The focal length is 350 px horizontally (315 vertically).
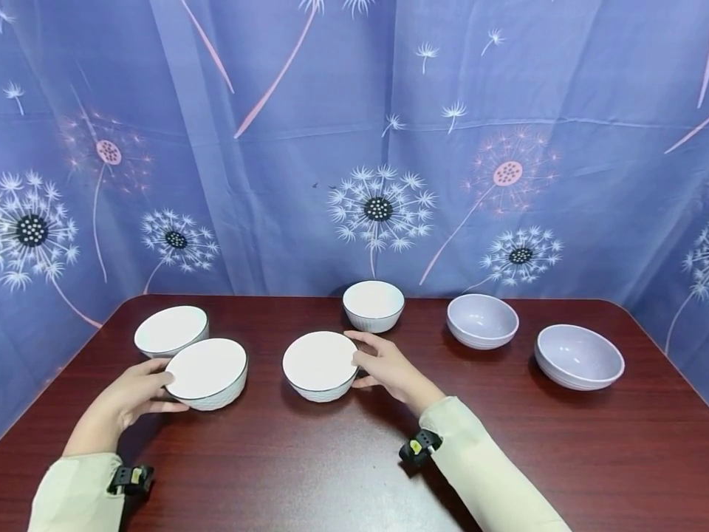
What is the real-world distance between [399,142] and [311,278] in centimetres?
32.9

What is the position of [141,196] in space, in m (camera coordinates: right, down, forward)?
(-0.358, -0.129, 0.592)

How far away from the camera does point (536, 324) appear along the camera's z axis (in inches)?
25.44

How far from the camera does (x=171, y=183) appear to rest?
568 mm

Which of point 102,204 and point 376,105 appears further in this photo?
point 102,204

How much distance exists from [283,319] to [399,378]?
0.33 meters

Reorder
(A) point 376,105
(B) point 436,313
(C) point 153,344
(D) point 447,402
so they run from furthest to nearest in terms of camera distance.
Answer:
1. (B) point 436,313
2. (C) point 153,344
3. (A) point 376,105
4. (D) point 447,402

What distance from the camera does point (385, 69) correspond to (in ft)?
1.49

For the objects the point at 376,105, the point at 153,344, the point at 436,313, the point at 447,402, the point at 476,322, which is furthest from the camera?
the point at 436,313

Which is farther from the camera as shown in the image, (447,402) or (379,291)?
(379,291)

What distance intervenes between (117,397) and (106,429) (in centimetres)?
3.6

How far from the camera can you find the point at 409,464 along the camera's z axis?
431mm

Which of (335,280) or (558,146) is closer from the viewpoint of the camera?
(558,146)

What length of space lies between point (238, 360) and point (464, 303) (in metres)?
0.38

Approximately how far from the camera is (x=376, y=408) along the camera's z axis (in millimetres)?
514

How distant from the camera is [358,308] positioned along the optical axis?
61.9cm

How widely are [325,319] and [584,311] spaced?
0.50 metres

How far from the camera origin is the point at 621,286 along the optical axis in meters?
0.66

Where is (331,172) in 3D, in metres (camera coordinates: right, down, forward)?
(-0.036, -0.162, 0.545)

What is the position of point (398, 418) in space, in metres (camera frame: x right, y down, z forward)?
(0.062, 0.241, 0.500)

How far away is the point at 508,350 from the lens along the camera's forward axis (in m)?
0.60

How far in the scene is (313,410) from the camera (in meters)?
0.51

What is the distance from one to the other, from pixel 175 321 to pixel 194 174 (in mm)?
268
